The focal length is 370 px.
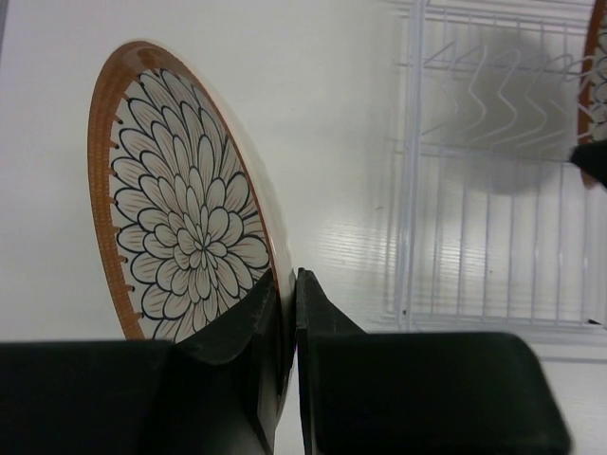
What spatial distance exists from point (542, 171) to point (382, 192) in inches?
8.11

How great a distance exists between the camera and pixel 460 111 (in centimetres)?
45.9

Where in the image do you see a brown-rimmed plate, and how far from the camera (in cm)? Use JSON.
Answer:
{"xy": [180, 237], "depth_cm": 21.8}

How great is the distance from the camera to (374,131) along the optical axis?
1.475ft

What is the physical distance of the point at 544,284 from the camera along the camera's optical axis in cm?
45.4

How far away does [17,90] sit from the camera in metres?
0.426

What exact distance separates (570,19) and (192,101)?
536 mm

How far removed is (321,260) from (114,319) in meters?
0.246

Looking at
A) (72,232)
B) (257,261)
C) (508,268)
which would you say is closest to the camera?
(257,261)

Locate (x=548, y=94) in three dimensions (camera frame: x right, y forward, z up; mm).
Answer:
(307, 467, 170)

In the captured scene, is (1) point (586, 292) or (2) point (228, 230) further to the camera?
(1) point (586, 292)

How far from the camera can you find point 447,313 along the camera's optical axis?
0.444 metres

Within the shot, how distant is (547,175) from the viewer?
1.514 ft

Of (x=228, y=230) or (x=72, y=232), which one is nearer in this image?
(x=228, y=230)

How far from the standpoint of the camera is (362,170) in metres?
0.447

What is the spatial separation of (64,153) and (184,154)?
318 millimetres

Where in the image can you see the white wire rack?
(493, 191)

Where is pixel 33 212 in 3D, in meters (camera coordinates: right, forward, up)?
(-0.312, 0.420, 0.017)

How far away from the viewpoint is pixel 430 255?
1.467 ft
